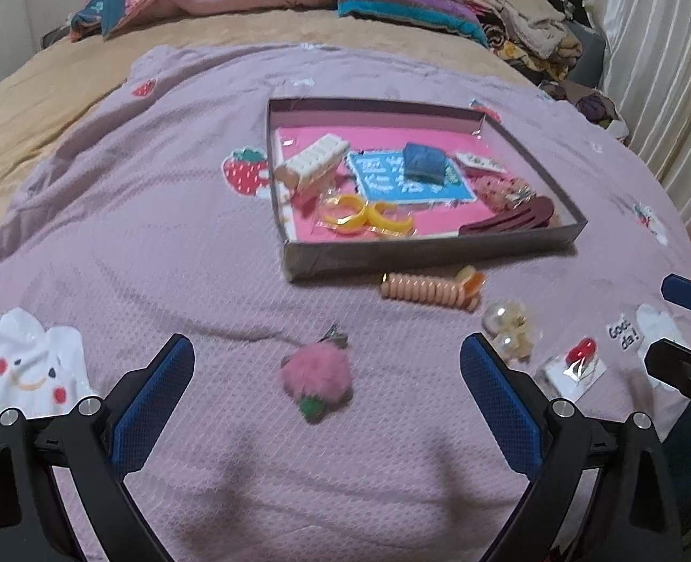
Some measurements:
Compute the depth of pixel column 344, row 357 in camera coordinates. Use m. 0.181 meters from the camera.
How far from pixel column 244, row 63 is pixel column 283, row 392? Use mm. Around 531 millimeters.
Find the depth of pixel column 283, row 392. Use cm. 18.4 centimeters, roughly.
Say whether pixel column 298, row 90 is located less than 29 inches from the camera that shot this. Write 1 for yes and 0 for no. 1
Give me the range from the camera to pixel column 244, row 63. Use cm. 45.6 centimeters, roughly.
